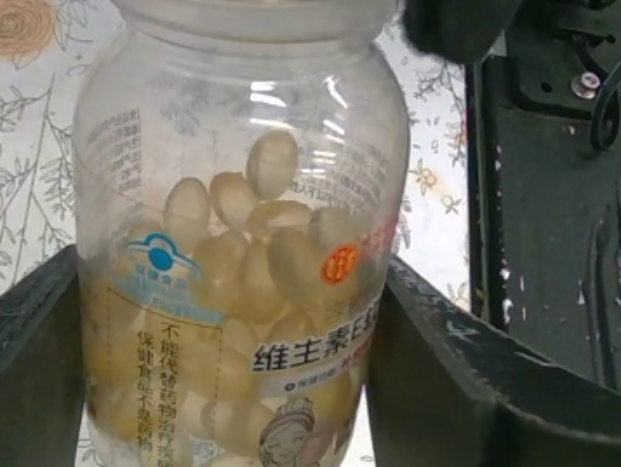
depth at the jar located at (244, 182) = 94 millimetres
depth of the spot at pixel (345, 39) = 91 millimetres
the spot at pixel (49, 225) minus the spot at pixel (313, 28) depth = 233 millimetres
depth to the spot at pixel (220, 448) = 115 millimetres
lens-to-spot at pixel (178, 324) distance = 103 millimetres
the spot at pixel (209, 450) or the spot at pixel (249, 70) farther away = The spot at pixel (209, 450)
